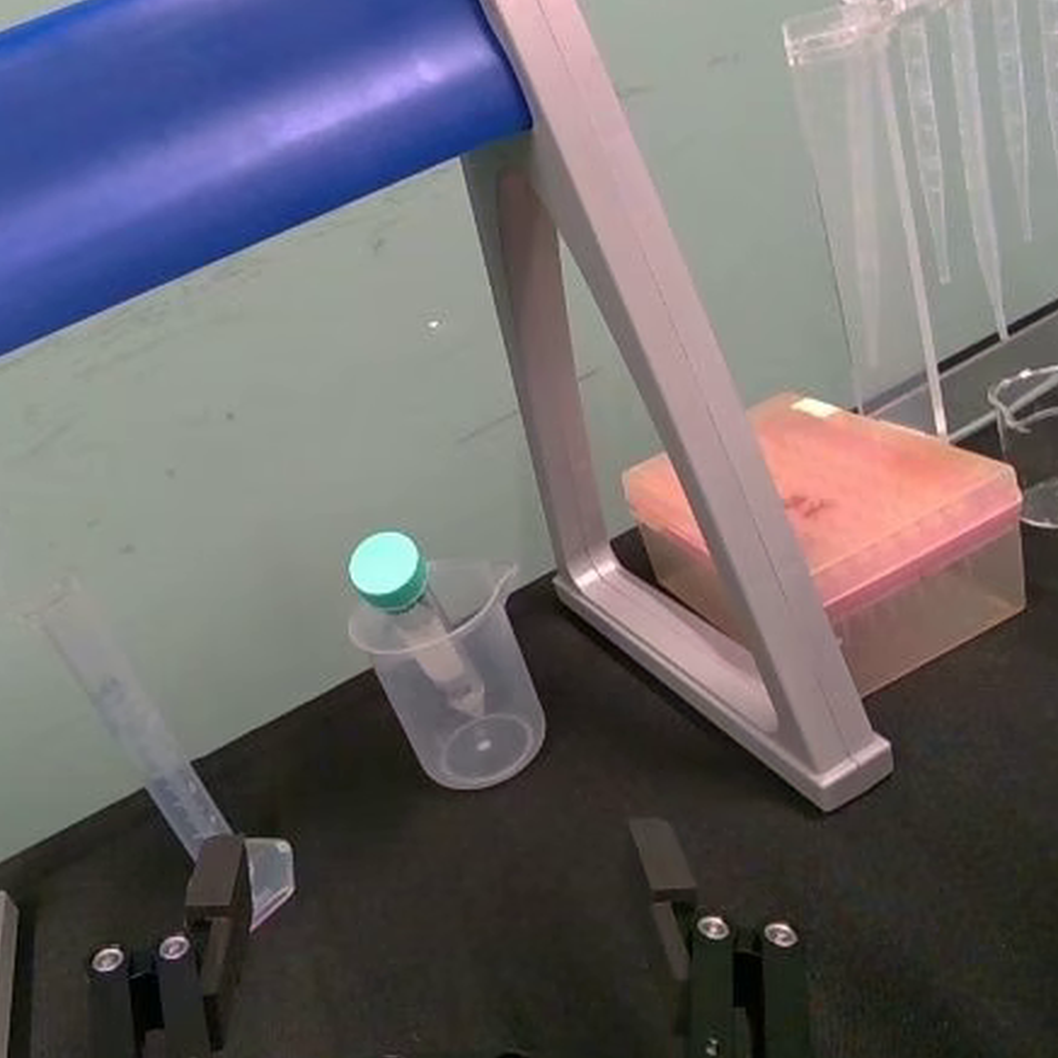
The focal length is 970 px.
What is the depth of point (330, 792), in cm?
37.9
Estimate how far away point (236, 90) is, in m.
0.25
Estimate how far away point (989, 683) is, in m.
0.29
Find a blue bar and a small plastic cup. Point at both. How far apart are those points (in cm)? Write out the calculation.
Blue bar: pixel (61, 187), depth ~ 24.1 cm
Small plastic cup: pixel (458, 698), depth ~ 32.8 cm
Offset across the image ~ 18.0 cm
Depth offset = 32.8 - 24.1 = 8.7 cm
Straight-line distance = sqrt(offset across the image**2 + depth offset**2) = sqrt(18.0**2 + 8.7**2) = 20.0 cm
